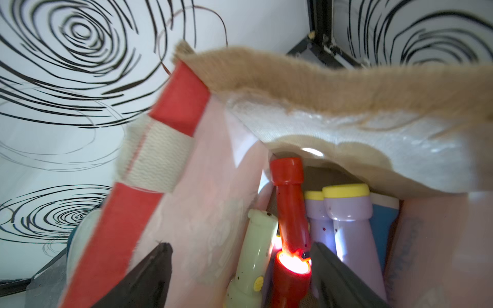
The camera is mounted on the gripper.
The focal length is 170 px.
- Should you shift left or right to be lined up with the red flashlight located at column 286, row 168? Answer in JSON.
- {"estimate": "right"}
- What's the approach-axis offset to the red flashlight located at column 286, row 168 from the fingertips, in cm? Roughly is fine. Answer in JSON.
- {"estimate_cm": 13}
- pointing at the pale green flashlight located at column 244, row 294: required horizontal and vertical move
(in cm) Roughly is fine. Answer in JSON. Positive means right and down.
- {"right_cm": 0, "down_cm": 14}
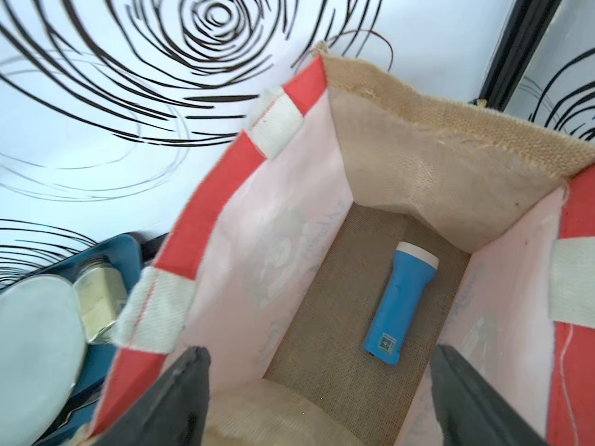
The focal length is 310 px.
- Should you shift left or right to be lined up with the blue tray located at column 121, row 248? Answer in JSON.
- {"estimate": "left"}
- What's the approach-axis offset to the blue tray located at column 121, row 248 from the fingertips, in cm? Roughly is fine. Answer in JSON.
- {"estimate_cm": 29}
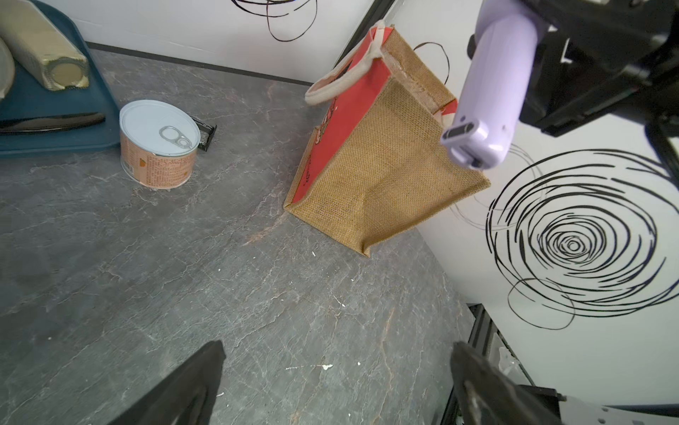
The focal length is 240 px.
- Should you shift left or right to be lined up with the white lid located at column 147, row 117? Answer in JSON.
- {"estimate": "left"}
- What's the approach-axis offset to the dark blue tray located at column 104, row 136 from the fingertips, in cm? Roughly is fine. Answer in JSON.
- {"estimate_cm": 23}
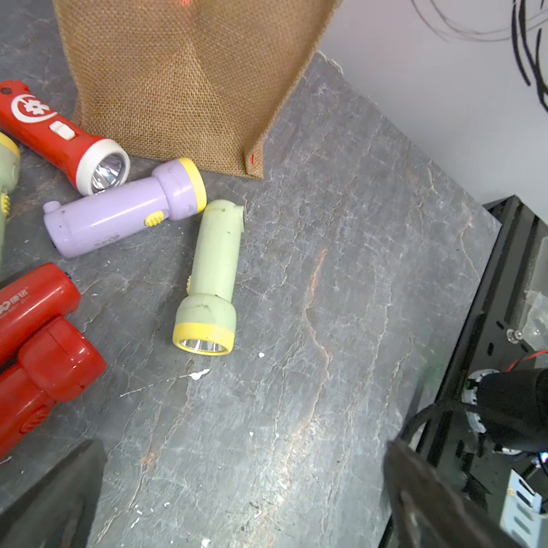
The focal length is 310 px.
- Should you shift left or right to be lined up with the lilac flashlight located at column 87, row 223? Answer in JSON.
- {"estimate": "left"}
- What's the approach-axis offset to the lilac flashlight located at column 87, row 223 from the fingertips, in cm? Roughly is fine. Answer in JSON.
- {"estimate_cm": 16}
